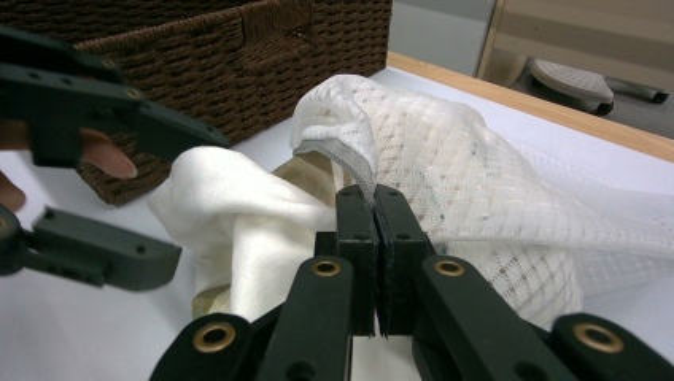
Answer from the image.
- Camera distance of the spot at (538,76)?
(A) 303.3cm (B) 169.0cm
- B
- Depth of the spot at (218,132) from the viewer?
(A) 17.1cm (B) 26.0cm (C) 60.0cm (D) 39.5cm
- A
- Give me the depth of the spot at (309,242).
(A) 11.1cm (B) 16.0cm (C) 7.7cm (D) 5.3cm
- A
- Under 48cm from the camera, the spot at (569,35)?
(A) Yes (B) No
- B
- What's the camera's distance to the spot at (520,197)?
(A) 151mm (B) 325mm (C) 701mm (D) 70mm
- A
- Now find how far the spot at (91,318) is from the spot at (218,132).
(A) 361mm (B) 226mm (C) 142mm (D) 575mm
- C
